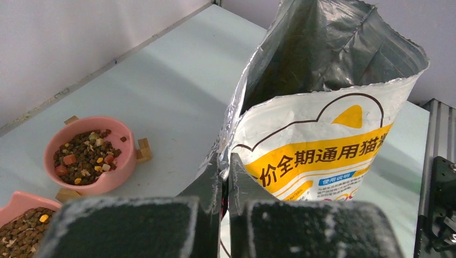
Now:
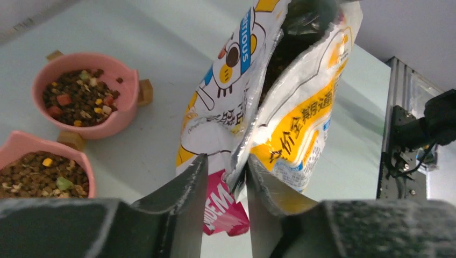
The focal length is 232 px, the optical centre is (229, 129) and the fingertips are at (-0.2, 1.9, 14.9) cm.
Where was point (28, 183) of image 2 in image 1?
[23, 239]
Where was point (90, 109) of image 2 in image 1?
[91, 168]
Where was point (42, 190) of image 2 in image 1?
[32, 246]
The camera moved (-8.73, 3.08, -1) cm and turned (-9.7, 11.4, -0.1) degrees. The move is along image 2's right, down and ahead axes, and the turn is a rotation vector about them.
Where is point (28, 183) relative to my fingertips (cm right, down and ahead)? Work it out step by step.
Match in image 1: (23, 239)
Lens distortion: small
Without the rotation = (23, 239) rotated by (9.7, -11.4, 0.1) degrees = (-58, 212)
Parallax in x = -58 - 28 = -86 px
Pixels from centre = -58 - 229 = -287 px
Depth = (focal length · move right - pixels from centre · move ahead) / parallax = (232 · (-8.73) - (-287) · (-1)) / (-86) = (-2025.36 - 287) / (-86) = -2312.36 / (-86) = 26.9 cm
Right of the camera ≈ -23.6 cm
Down from the camera ≈ 6.4 cm
Offset = (right, down, depth) - fingertips = (-23.6, 6.4, 26.9) - (-0.2, 1.9, 14.9) = (-23.4, 4.5, 12.0) cm
Between the fingers? no
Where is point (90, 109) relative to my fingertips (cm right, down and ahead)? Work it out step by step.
Match in image 1: (91, 168)
Lens distortion: small
Without the rotation = (91, 168) rotated by (9.7, -11.4, 0.1) degrees = (22, 131)
Parallax in x = 22 - 90 = -68 px
Pixels from centre = 22 - 229 = -207 px
Depth = (focal length · move right - pixels from centre · move ahead) / parallax = (232 · (-8.73) - (-207) · (-1)) / (-68) = (-2025.36 - 207) / (-68) = -2232.36 / (-68) = 32.8 cm
Right of the camera ≈ -19.8 cm
Down from the camera ≈ -2.8 cm
Offset = (right, down, depth) - fingertips = (-19.8, -2.8, 32.8) - (-0.2, 1.9, 14.9) = (-19.6, -4.7, 17.9) cm
Between the fingers? no
